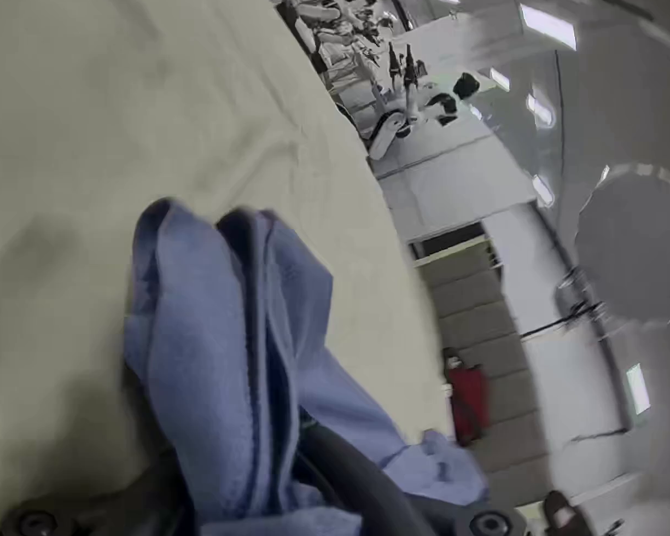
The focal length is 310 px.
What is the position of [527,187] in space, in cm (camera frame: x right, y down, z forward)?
(197.6, -77.1, 274.9)

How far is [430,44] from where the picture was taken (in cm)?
464.9

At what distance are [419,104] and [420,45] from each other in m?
3.665

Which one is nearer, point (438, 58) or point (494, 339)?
point (494, 339)

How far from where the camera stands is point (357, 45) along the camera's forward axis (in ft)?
12.796

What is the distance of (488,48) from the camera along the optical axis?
4635 millimetres

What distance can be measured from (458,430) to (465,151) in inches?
125.33

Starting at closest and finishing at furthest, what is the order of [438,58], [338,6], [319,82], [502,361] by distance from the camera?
[319,82] → [502,361] → [338,6] → [438,58]

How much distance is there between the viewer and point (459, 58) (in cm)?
481.2

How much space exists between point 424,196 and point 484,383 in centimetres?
256.2

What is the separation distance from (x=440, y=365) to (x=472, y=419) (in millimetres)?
221

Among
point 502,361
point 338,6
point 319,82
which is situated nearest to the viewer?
point 319,82

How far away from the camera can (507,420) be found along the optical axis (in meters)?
0.922

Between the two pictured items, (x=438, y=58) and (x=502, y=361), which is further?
(x=438, y=58)

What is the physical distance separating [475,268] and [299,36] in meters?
3.096

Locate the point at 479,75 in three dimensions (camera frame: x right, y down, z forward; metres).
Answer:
(2.018, -2.421, 3.339)

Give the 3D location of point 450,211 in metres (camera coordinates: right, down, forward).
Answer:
(1.185, -0.550, 3.019)

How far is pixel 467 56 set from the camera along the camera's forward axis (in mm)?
4774

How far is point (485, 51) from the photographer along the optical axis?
15.363 ft

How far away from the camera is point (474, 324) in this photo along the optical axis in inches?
47.83

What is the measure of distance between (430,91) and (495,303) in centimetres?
196.5

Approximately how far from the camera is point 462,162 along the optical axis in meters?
3.215

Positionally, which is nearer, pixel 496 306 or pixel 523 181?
pixel 496 306
